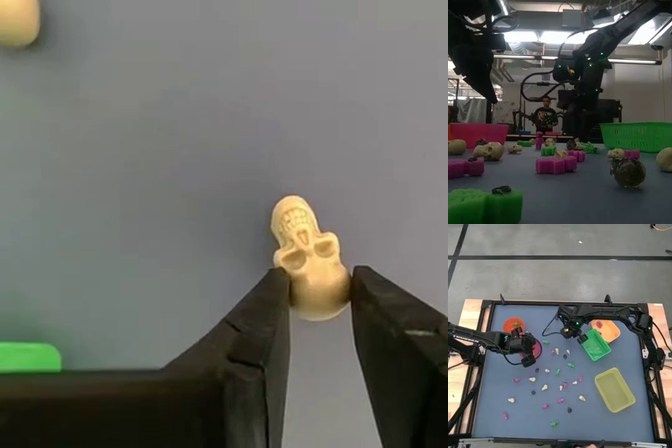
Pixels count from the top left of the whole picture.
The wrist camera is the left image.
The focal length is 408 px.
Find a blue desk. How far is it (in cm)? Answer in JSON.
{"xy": [130, 187], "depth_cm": 10.9}
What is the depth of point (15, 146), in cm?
10.3
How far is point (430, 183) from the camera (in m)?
0.122
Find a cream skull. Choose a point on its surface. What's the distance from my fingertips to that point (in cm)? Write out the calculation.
Where the fingertips would meet: at (315, 291), depth ≈ 10.9 cm
Cream skull: at (305, 254), depth ≈ 10.8 cm
Forward = object depth - fingertip depth = 10.8 - 10.9 = -0.1 cm
Right of the fingertips ≈ -0.3 cm
Down from the fingertips ≈ -1.0 cm
Distance = √(forward² + right² + down²) = √((-0.1)² + (-0.3)² + (-1.0)²) = 1.0 cm
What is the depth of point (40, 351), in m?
0.109
